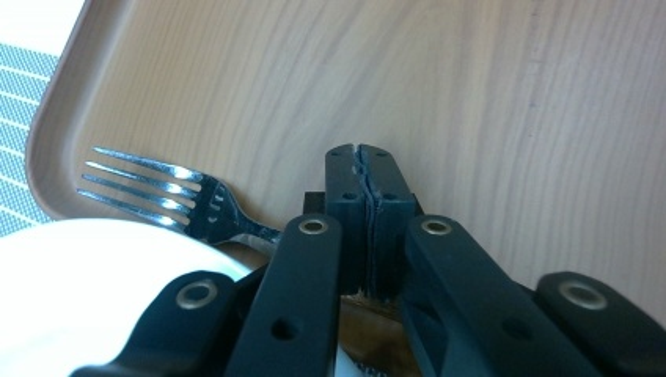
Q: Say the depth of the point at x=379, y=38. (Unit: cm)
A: 11.6 cm.
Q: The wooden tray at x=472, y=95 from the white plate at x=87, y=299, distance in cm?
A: 13.3 cm.
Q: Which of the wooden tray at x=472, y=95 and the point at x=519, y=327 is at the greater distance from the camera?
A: The wooden tray at x=472, y=95.
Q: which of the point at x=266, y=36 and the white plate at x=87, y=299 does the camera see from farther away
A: The point at x=266, y=36.
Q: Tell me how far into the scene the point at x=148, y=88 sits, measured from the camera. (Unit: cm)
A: 13.9 cm.
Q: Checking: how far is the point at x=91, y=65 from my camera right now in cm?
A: 14.6 cm.
